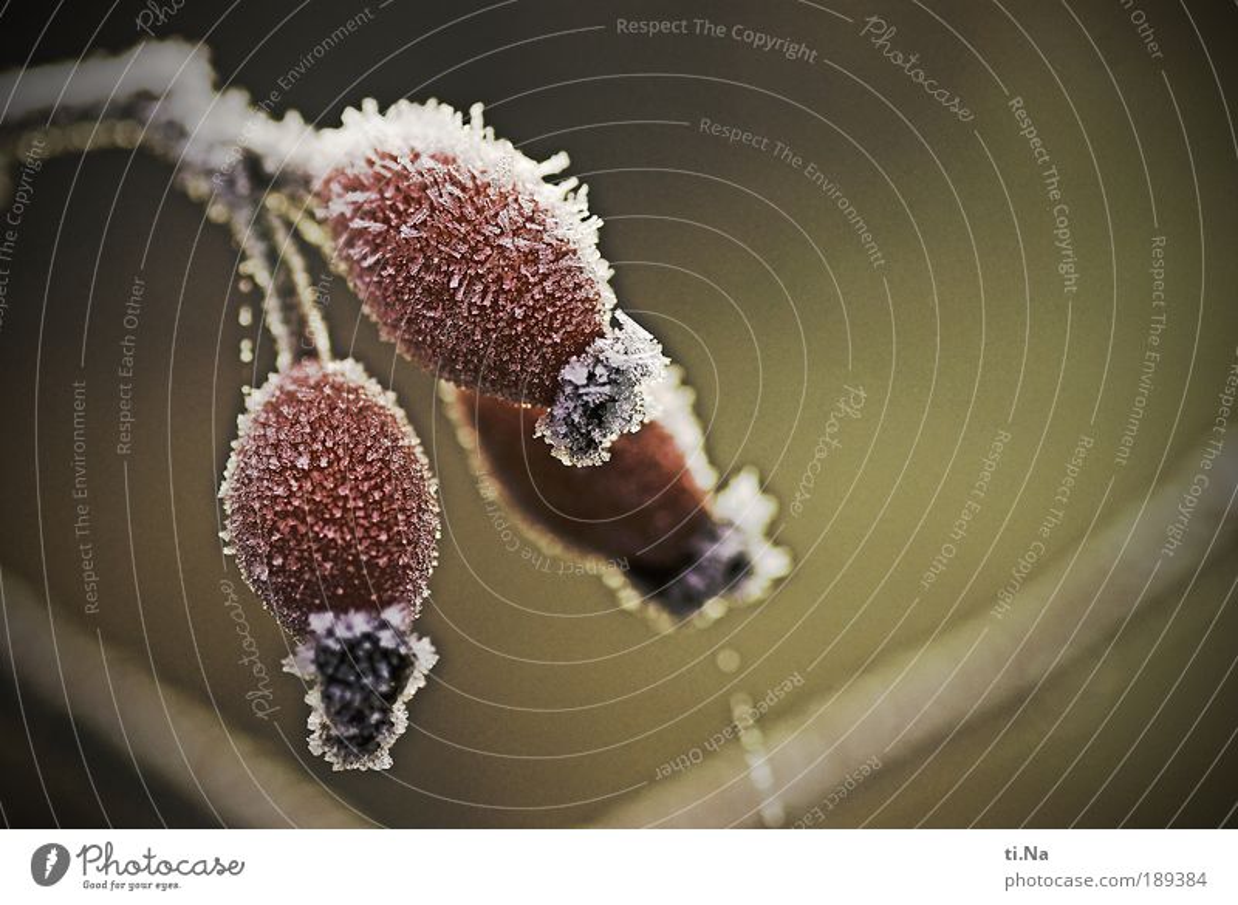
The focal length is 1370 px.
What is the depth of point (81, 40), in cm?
10.5
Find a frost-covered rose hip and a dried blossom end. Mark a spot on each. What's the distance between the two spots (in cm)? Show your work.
Frost-covered rose hip: at (338, 545), depth ≈ 7.2 cm
Dried blossom end: at (359, 684), depth ≈ 7.3 cm
Difference across the image ≈ 0.8 cm
Depth difference = 7.3 − 7.2 = 0.1 cm
Straight-line distance = √(difference across the image² + depth difference²) = √(0.8² + 0.1²) = 0.8 cm
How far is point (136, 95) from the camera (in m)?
0.104
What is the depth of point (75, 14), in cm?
10.6
